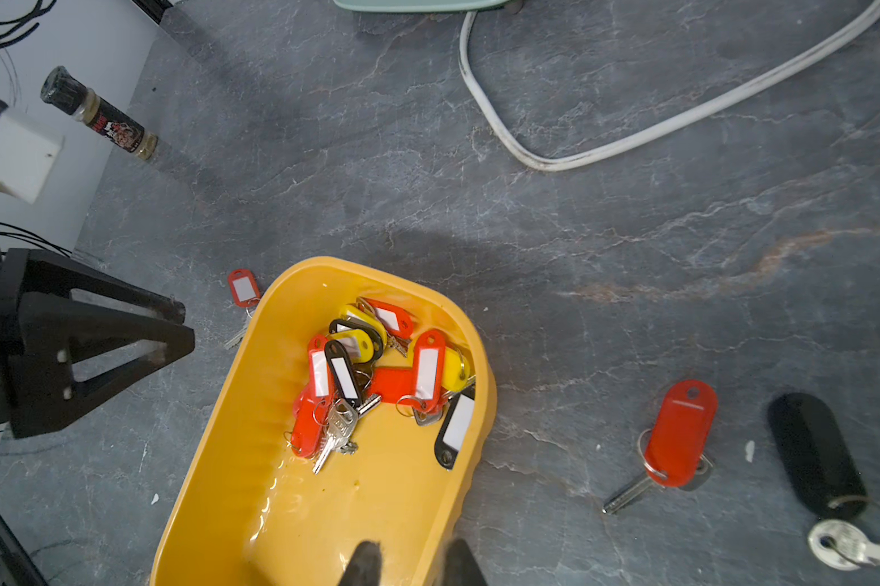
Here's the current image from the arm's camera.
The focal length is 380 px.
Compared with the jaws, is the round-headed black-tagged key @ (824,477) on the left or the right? Easy: right.
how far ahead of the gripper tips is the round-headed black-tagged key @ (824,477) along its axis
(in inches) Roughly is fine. 2 in from the fingertips.
